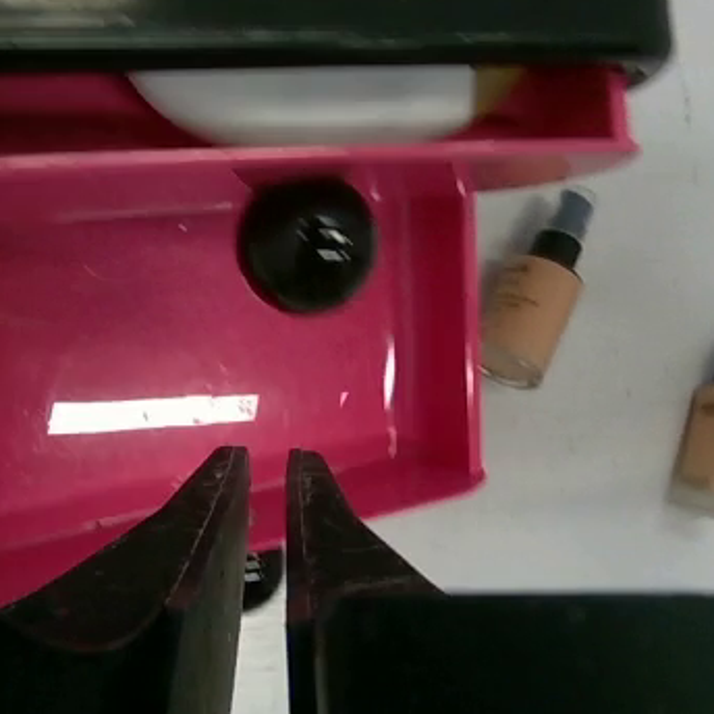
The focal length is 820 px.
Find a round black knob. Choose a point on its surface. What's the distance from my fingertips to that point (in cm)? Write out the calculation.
Where the fingertips would meet: pixel (266, 467), depth ≈ 14.9 cm
Round black knob: pixel (308, 231), depth ≈ 16.5 cm
Ahead = object depth − fingertip depth = 16.5 − 14.9 = 1.6 cm
Right of the fingertips ≈ 0.8 cm
Down from the fingertips ≈ -4.6 cm
Total distance = √(ahead² + right² + down²) = √(1.6² + 0.8² + (-4.6)²) = 4.9 cm
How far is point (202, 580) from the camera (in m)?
0.088
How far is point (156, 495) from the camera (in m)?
0.247
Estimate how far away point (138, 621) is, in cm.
7.2
